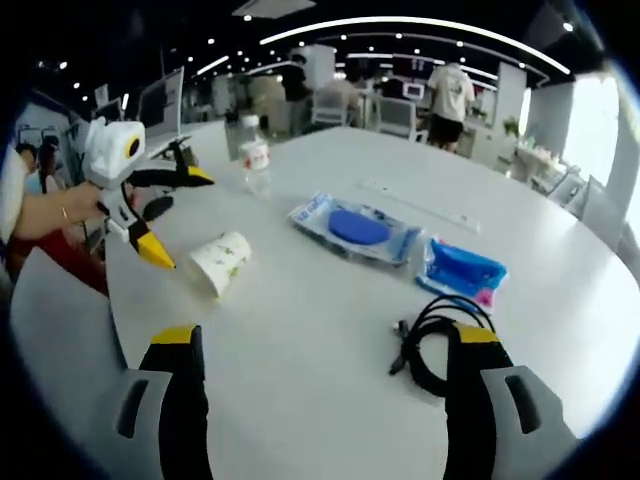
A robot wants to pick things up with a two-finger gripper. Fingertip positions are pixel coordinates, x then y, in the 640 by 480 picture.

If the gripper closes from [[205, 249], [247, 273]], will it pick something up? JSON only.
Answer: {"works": true}

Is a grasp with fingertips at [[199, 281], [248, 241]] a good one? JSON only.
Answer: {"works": true}

